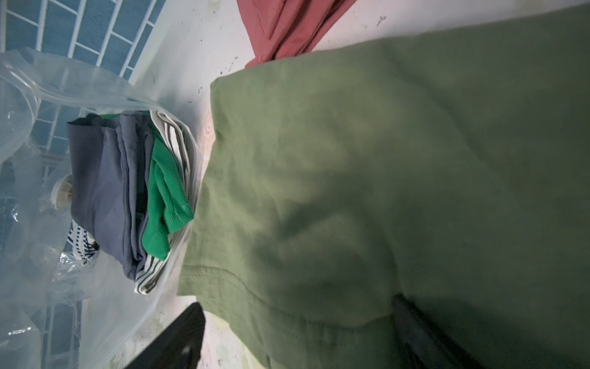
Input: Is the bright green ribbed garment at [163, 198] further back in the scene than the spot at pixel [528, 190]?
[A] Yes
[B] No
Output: [A]
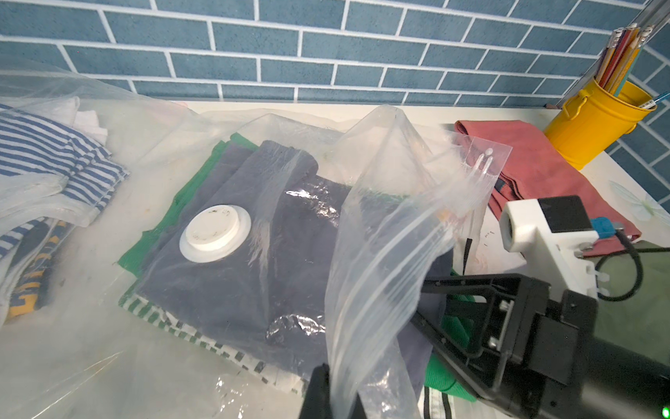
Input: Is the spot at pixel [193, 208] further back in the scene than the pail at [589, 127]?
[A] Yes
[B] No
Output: [B]
